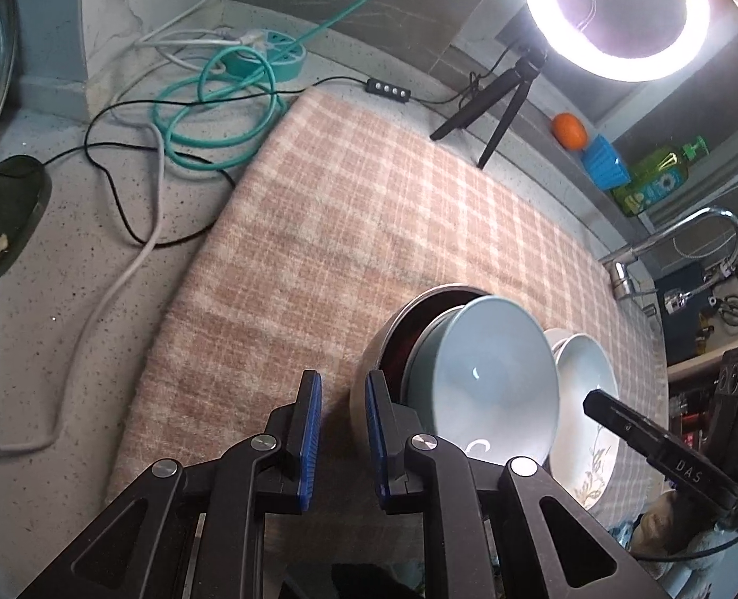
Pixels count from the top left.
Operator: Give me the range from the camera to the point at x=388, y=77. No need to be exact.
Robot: Somewhere near 42 centimetres.
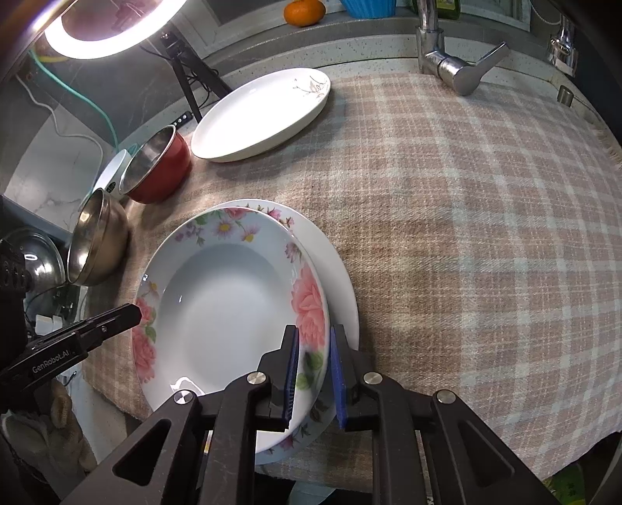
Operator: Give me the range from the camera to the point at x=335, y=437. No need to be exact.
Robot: Somewhere near 14 centimetres.
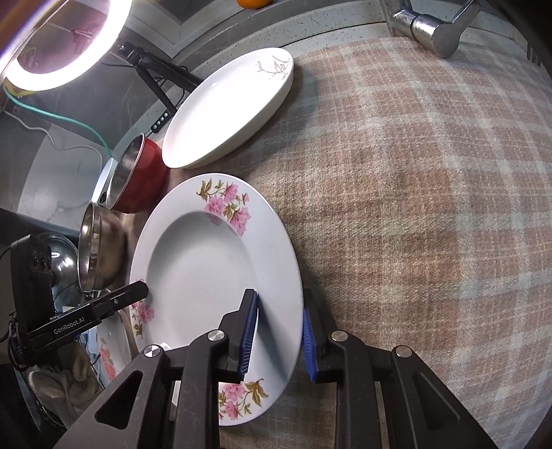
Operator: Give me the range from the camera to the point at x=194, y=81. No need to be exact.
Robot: Somewhere near 31 centimetres.
